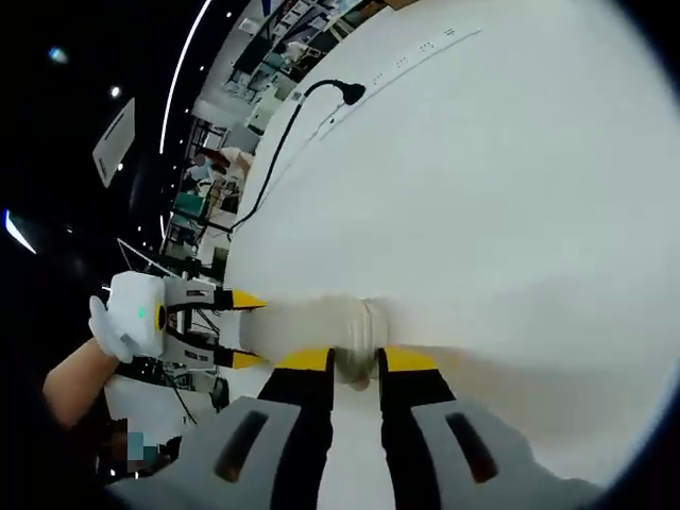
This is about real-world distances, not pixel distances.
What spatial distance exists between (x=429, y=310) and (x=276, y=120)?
84.8cm

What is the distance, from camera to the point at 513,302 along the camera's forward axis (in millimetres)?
91

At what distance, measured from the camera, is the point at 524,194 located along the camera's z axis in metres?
0.098

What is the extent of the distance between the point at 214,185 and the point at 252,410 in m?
2.030

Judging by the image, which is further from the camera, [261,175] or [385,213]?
[261,175]

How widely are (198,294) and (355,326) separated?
192 mm

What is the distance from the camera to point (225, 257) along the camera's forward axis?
185.7 cm

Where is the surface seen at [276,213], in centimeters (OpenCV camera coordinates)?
(-12.7, -6.1, 36.6)

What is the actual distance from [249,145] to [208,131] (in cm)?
409.0

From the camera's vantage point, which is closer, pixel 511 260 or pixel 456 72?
pixel 511 260

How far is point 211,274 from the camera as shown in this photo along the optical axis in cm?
70.1

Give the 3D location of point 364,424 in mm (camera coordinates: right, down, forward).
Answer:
(10, 132, 130)

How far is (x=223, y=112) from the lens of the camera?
4541 mm

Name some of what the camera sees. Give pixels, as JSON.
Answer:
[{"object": "flush socket strip", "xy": [430, 48]}, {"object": "case", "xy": [303, 325]}]

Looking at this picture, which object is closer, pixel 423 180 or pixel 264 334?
pixel 423 180

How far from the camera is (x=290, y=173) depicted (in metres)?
0.375

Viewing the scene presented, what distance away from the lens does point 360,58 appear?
0.336m

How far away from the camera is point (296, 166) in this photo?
0.361 m
